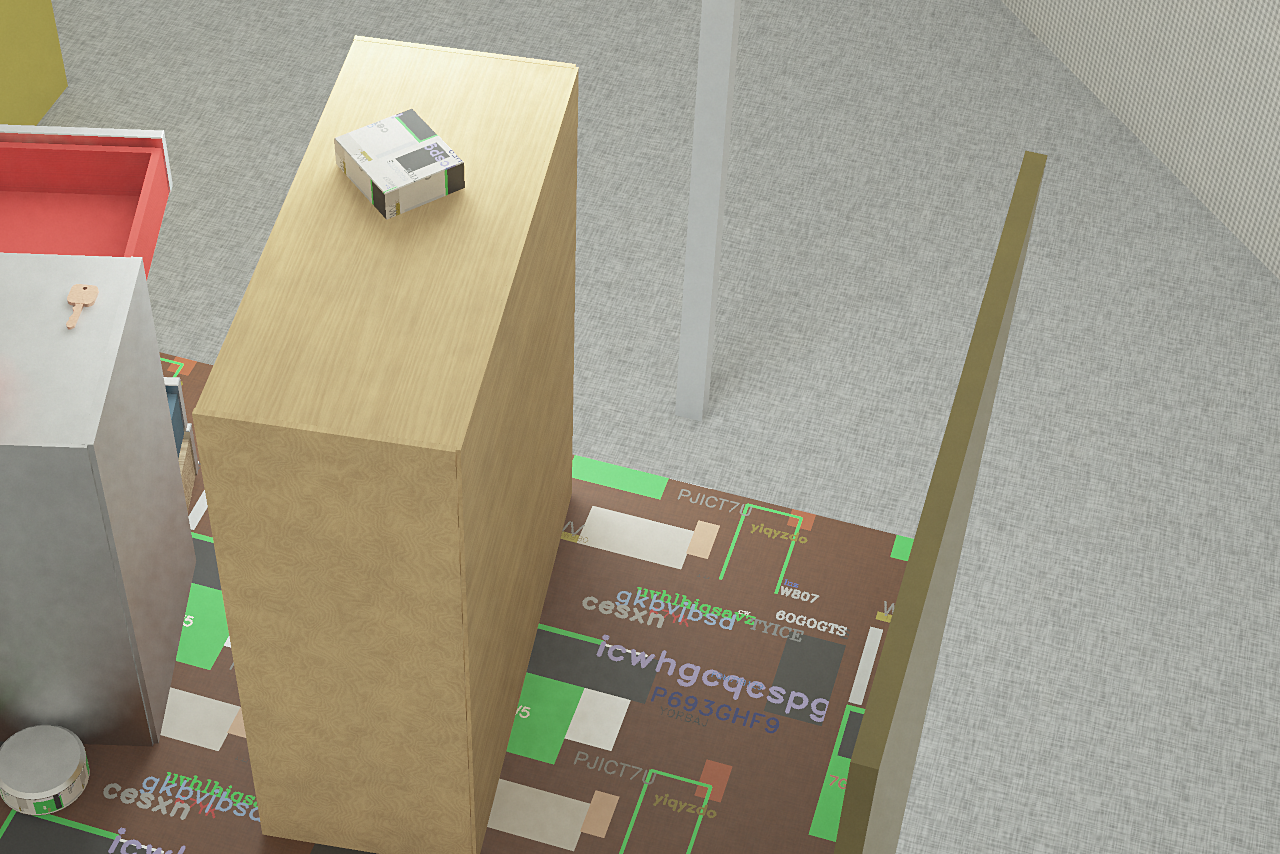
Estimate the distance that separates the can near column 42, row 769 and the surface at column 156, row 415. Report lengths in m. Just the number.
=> 0.35
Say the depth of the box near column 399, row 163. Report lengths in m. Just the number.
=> 1.79
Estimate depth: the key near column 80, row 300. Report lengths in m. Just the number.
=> 1.91
